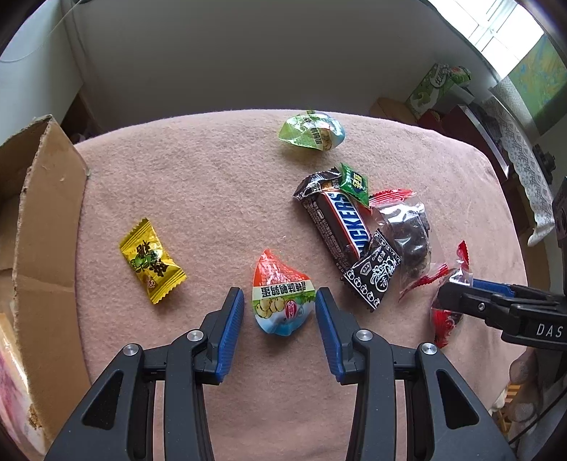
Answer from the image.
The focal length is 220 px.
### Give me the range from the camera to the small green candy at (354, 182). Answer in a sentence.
From the viewpoint of this photo, the small green candy at (354, 182) is 14.7 centimetres away.

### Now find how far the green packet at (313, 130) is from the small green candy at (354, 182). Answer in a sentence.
The direct distance between the small green candy at (354, 182) and the green packet at (313, 130) works out to 4.9 centimetres.

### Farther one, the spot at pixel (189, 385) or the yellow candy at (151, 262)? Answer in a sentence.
From the camera's viewpoint, the farther of the spot at pixel (189, 385) and the yellow candy at (151, 262) is the yellow candy at (151, 262).

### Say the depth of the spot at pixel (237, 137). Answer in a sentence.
From the lens, the spot at pixel (237, 137) is about 15.8 centimetres away.

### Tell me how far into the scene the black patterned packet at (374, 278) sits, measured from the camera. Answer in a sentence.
The z-distance from the camera to the black patterned packet at (374, 278) is 11.9 centimetres.

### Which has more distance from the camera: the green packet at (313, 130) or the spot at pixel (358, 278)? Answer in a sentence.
Between the spot at pixel (358, 278) and the green packet at (313, 130), the more distant from the lens is the green packet at (313, 130).

